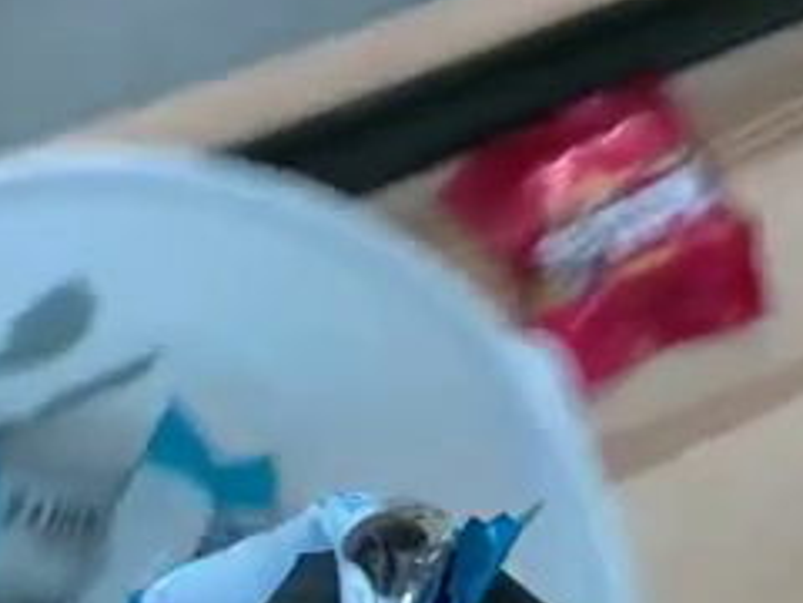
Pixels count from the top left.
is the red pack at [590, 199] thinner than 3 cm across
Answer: no
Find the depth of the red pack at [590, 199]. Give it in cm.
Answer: 27.6 cm
